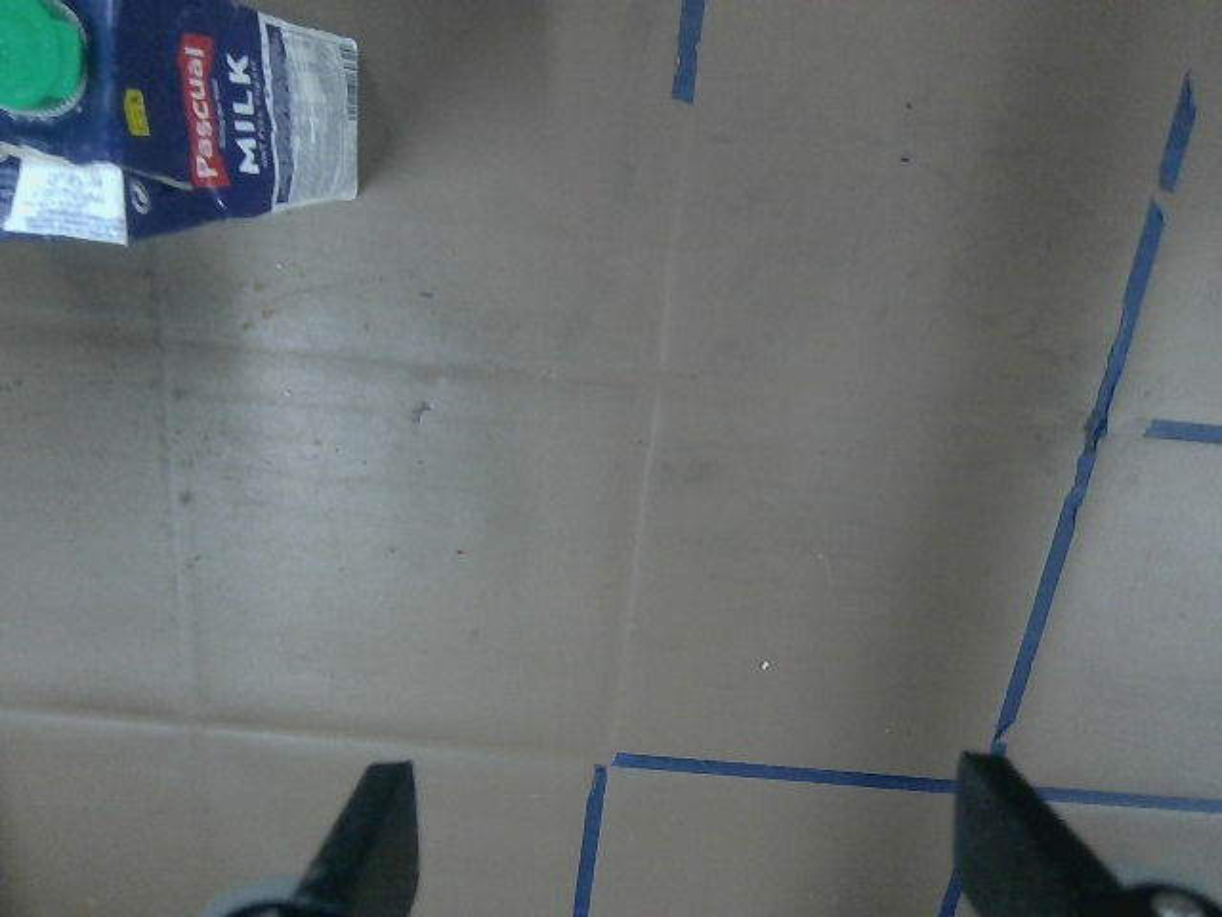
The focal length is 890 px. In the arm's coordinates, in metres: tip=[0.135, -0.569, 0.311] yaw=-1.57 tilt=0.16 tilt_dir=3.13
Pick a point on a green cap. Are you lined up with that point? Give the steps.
Green cap: at (41, 39)
Spot straight below the gripper: (638, 404)
Error right in the image ~ -0.157 m
Error up in the image ~ 0.146 m
Image right, in the arm's axes = (cos(yaw), sin(yaw)) = (cos(-1.57), sin(-1.57)) = (0.001, -1.000)
Image up, in the arm's axes = (-sin(yaw), cos(yaw)) = (1.000, 0.001)
Move = error right * image right + error up * image up = -0.157 * (0.001, -1.000) + 0.146 * (1.000, 0.001) = (0.146, 0.157) m
New position = tip + move = (0.135, -0.569) + (0.146, 0.157) = (0.281, -0.412) m
Distance to move = sqrt(0.146**2 + 0.157**2) = 0.214 m
Lined up (within 0.02 m)? 0.214 >= 0.02, so no
